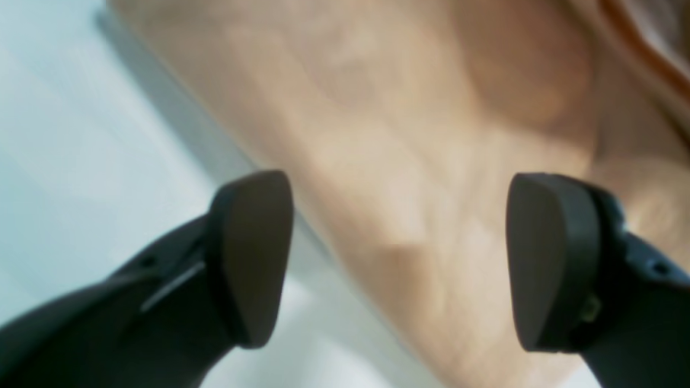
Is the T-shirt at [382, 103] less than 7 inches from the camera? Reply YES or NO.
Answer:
YES
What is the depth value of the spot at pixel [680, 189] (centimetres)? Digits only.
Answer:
13.9
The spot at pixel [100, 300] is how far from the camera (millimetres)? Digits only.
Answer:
64
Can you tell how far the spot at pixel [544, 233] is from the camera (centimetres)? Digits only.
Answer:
7.6
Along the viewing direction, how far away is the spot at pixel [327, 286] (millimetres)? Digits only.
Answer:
162
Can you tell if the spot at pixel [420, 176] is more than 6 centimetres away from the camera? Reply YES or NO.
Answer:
YES
